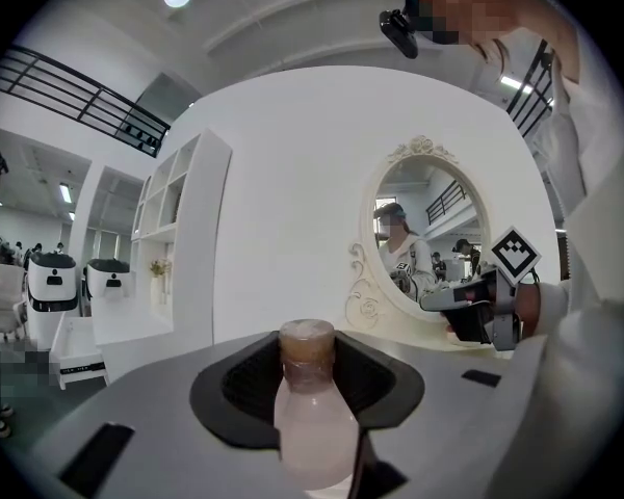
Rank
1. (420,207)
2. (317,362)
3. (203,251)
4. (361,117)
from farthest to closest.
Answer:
1. (203,251)
2. (361,117)
3. (420,207)
4. (317,362)

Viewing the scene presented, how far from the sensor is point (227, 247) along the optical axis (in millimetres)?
784

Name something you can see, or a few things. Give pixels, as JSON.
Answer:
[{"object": "small bottle", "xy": [313, 411]}]

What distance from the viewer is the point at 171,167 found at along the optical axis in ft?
2.654

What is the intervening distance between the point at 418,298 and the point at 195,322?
1009 millimetres

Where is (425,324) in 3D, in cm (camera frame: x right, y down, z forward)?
(39.1, 25.5, 43.7)

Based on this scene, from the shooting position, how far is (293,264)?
64.3 centimetres

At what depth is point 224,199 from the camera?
2.788ft

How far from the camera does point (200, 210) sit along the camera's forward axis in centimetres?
71.8

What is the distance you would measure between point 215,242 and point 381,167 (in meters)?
0.907

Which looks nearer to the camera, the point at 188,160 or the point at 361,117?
the point at 361,117

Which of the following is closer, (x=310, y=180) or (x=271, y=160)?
(x=310, y=180)

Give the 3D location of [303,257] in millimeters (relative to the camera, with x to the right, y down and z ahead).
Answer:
(-36, 32, 635)

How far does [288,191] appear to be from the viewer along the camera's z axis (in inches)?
27.56

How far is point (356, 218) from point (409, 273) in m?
0.278

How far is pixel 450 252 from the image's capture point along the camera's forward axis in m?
0.465

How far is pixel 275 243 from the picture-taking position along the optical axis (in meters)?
0.687

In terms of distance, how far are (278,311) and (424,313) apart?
1.841ft
